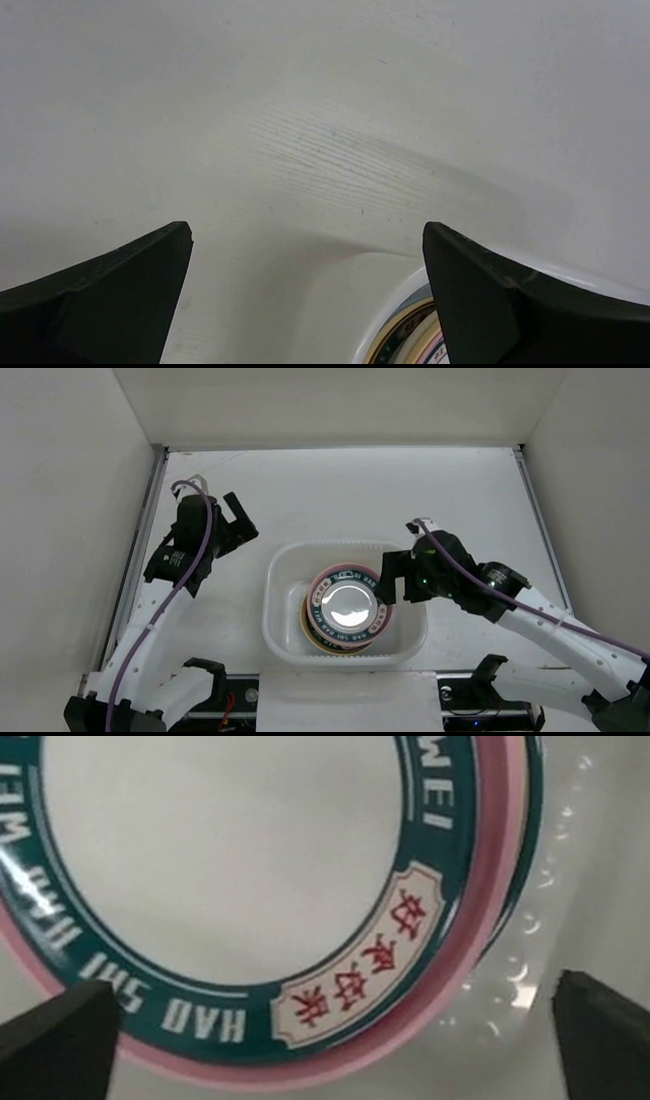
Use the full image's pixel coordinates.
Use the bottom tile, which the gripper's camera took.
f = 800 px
How far do the fingertips need to slide left or right to match up with the top plate near <242, 745>? Measure in cm. Number only. Positive means right.
-3.5
In the direction the gripper is pointing, how far off is the top plate near <242, 745>? Measure in cm. Number only.
13.1
